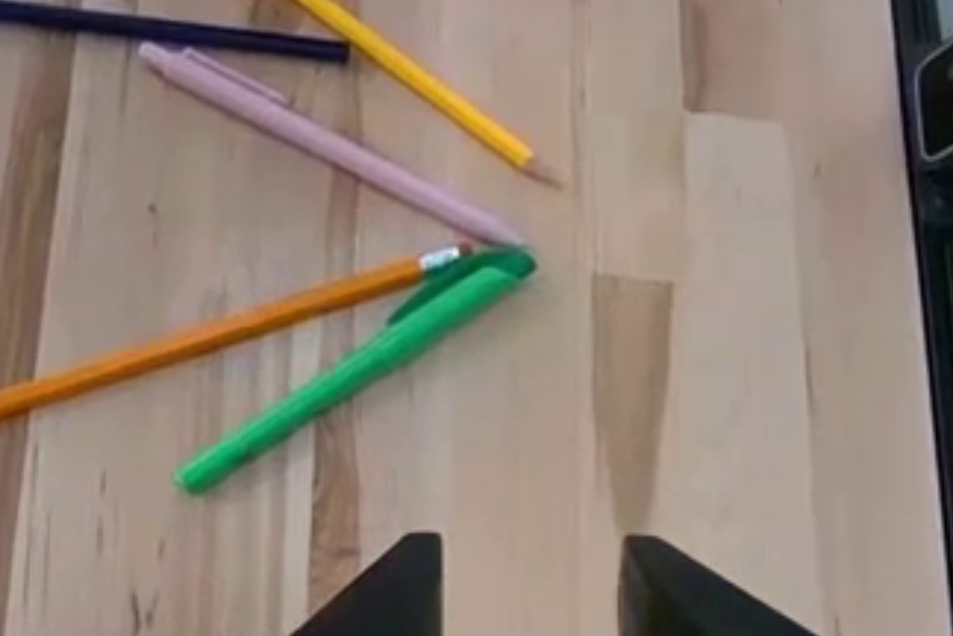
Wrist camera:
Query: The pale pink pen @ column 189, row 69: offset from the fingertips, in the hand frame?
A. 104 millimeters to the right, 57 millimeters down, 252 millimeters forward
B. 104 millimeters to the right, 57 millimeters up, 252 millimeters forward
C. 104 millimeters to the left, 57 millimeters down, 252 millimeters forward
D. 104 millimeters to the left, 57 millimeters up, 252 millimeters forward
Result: D.
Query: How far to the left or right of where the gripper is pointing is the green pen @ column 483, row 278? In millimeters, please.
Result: 3 millimeters to the left
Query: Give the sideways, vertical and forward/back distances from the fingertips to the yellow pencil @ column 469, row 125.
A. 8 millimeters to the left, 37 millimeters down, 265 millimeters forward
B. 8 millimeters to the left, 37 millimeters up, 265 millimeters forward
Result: B.
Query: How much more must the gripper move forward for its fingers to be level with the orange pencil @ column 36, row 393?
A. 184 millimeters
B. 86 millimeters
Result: A.
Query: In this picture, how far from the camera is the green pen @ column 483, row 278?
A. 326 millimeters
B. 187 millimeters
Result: A.
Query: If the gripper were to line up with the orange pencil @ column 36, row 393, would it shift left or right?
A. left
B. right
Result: A.
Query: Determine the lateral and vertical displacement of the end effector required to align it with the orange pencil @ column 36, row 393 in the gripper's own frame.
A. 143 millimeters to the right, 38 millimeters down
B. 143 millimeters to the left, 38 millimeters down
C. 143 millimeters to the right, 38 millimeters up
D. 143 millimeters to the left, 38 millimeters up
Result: B.
